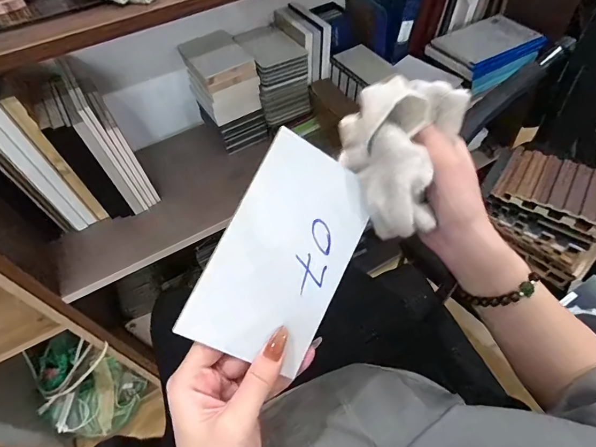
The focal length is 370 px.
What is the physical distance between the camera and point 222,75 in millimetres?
673

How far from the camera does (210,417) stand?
0.226 m

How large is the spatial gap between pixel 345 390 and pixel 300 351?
0.131 m

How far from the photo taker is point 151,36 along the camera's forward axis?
2.503 ft

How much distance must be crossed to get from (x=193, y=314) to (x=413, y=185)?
0.164 metres

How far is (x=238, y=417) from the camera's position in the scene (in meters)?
0.213

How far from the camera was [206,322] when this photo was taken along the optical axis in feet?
0.769

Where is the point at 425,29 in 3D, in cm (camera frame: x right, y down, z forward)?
(29.0, -44.0, 83.2)

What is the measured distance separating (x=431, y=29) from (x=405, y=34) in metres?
0.064

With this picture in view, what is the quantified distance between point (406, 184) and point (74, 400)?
0.900 m

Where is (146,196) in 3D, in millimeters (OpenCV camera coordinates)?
(-283, -50, 705)

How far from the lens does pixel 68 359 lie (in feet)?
2.888

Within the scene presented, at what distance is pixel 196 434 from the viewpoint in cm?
22.4

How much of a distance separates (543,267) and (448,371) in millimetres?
234

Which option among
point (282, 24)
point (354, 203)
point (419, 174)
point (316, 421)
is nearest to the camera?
point (419, 174)

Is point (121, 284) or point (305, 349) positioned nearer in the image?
point (305, 349)

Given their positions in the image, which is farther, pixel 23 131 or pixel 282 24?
pixel 282 24

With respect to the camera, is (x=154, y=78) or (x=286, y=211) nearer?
(x=286, y=211)

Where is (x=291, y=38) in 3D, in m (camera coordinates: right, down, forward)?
(-0.012, -0.368, 0.738)

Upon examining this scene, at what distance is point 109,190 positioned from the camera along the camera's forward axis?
66.8cm

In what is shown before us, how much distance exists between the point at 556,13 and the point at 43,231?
1116 millimetres

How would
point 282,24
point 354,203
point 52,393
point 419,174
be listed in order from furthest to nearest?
point 52,393
point 282,24
point 354,203
point 419,174

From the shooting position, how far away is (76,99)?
1.875 ft
